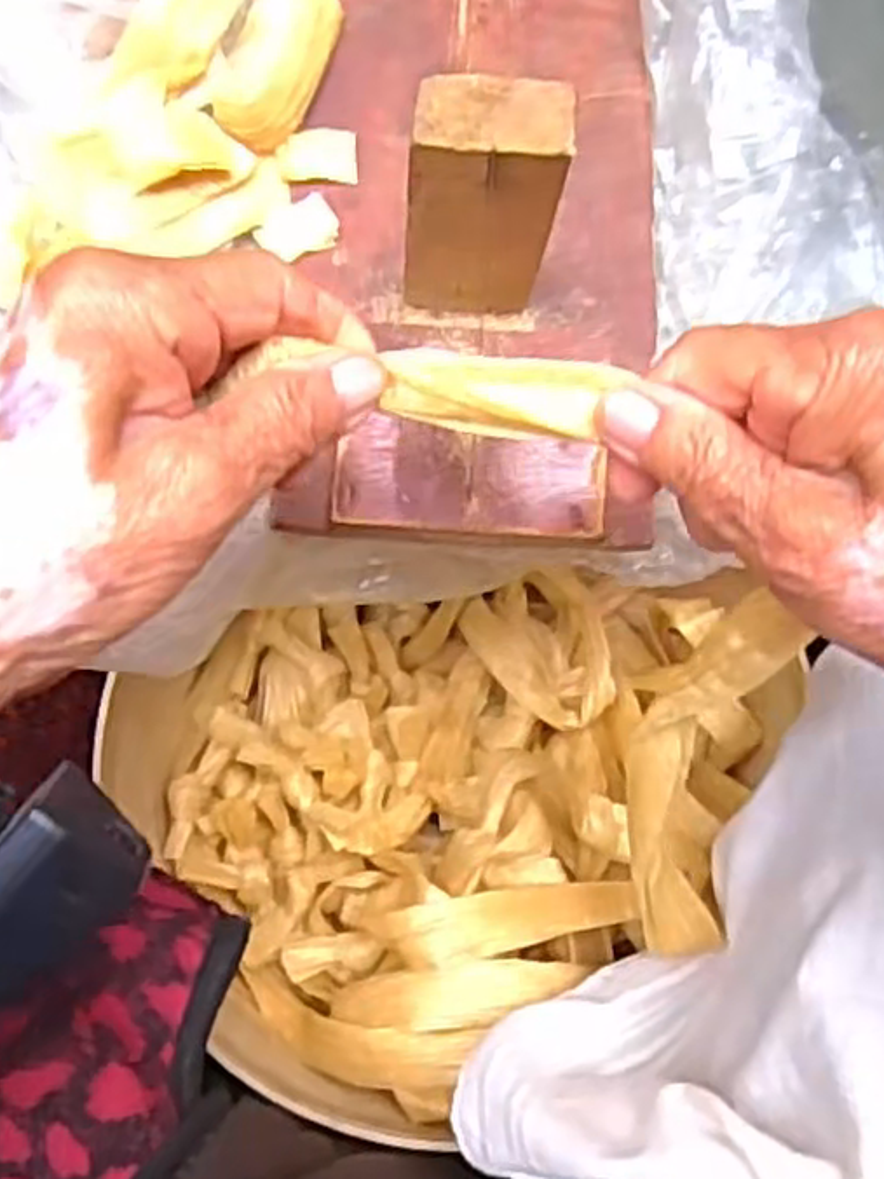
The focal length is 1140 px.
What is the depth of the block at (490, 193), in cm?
31.5
